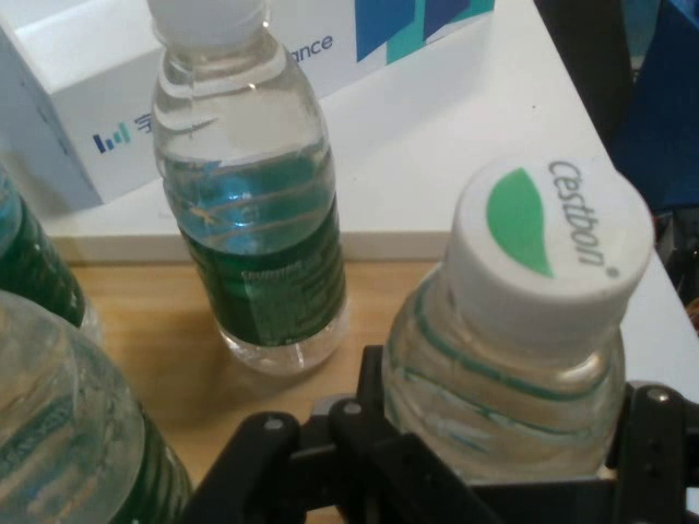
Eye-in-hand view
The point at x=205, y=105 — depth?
The depth is 186 millimetres.
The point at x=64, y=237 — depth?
The depth is 351 millimetres.
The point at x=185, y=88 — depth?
The depth is 183 millimetres.
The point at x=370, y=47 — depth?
The depth is 423 millimetres.
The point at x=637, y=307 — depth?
The depth is 324 millimetres.
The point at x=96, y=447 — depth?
The depth is 159 millimetres.
